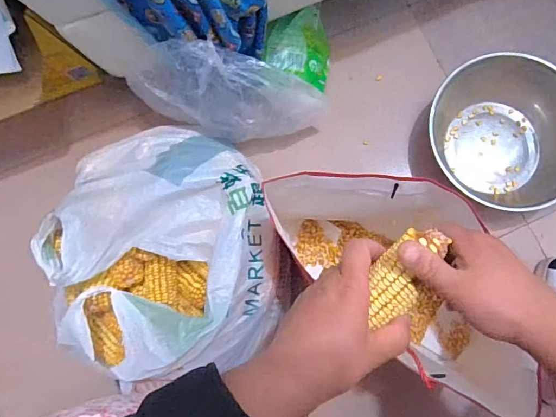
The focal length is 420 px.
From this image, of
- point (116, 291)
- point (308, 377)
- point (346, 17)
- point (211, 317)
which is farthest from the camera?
point (346, 17)

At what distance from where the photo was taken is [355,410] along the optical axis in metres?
0.71

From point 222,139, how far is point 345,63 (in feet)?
0.95

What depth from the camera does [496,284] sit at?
28.0cm

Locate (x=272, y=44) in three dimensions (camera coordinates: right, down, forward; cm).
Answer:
(-0.6, -28.2, 71.8)

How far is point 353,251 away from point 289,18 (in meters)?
0.54

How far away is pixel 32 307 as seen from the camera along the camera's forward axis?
35.53 inches

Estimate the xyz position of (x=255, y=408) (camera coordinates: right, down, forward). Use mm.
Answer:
(-11, 124, 277)

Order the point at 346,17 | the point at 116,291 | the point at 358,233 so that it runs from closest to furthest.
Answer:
1. the point at 116,291
2. the point at 358,233
3. the point at 346,17

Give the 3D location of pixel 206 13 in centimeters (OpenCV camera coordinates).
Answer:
(-9.0, -25.8, 56.4)

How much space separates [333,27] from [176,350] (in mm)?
644

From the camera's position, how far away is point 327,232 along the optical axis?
753 mm

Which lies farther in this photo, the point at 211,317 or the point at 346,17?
the point at 346,17

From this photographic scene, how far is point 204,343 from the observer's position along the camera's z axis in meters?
0.60

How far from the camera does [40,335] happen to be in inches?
35.30

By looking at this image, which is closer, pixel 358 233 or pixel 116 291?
pixel 116 291

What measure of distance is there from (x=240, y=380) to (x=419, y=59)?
72.0 cm

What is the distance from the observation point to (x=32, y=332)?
2.928 ft

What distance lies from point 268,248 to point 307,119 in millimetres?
244

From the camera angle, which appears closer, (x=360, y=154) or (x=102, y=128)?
(x=360, y=154)

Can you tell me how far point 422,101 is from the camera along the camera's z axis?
2.528 ft

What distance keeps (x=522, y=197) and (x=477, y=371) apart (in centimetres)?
32.1

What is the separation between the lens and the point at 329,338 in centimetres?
30.3
